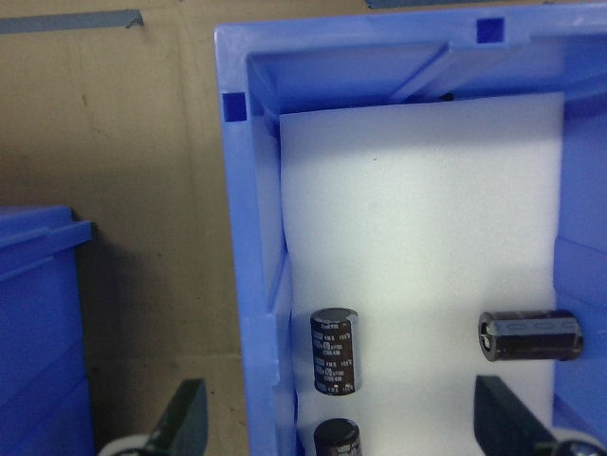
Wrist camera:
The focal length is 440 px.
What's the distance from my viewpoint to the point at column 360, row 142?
25.5 cm
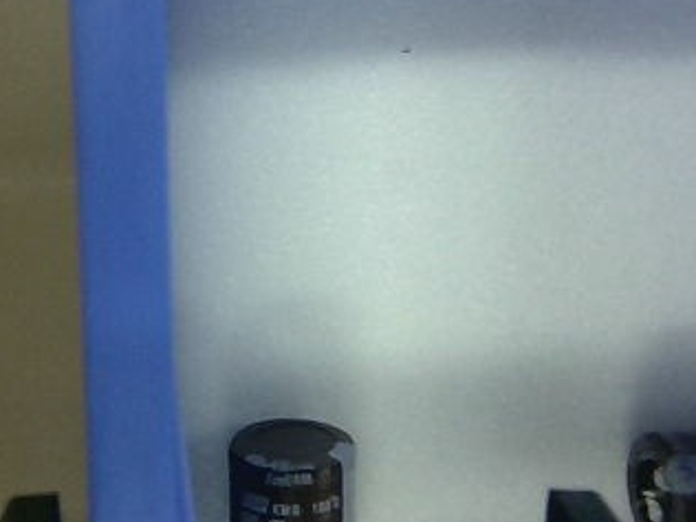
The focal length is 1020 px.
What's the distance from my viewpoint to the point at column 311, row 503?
23.1 cm
